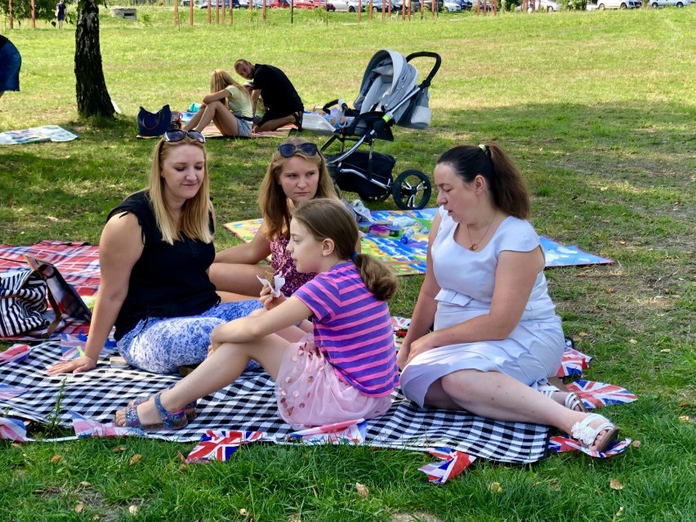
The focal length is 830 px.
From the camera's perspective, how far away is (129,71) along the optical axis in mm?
18781

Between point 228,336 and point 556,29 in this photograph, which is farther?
point 556,29

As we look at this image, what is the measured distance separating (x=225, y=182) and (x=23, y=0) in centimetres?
2241

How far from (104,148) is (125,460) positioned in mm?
7378

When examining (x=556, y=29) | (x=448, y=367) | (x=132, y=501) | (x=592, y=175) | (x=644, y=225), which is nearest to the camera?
(x=132, y=501)

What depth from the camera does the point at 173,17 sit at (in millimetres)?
31891

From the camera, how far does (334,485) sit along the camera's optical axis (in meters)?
3.02

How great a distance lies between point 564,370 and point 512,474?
116 centimetres

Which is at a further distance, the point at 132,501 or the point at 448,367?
the point at 448,367

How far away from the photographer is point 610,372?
4.23 meters

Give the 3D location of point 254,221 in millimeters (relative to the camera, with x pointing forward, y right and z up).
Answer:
(7051, -797, 334)

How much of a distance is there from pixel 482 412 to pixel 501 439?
0.62 ft

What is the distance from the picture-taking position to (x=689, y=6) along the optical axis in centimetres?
2780

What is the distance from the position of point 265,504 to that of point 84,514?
62 centimetres

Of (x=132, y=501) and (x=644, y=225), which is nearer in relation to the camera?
(x=132, y=501)

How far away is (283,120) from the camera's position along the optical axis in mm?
11391

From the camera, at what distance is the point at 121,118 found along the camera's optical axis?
11.9 metres

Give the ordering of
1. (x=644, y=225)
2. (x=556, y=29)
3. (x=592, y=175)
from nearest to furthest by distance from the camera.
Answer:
(x=644, y=225), (x=592, y=175), (x=556, y=29)

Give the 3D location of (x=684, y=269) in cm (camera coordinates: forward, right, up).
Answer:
(586, 238, -6)

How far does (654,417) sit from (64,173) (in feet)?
22.1

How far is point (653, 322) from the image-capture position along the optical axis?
16.2 feet

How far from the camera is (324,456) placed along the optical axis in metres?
3.19

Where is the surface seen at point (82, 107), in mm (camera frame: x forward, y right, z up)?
(11594, -3712, 2151)
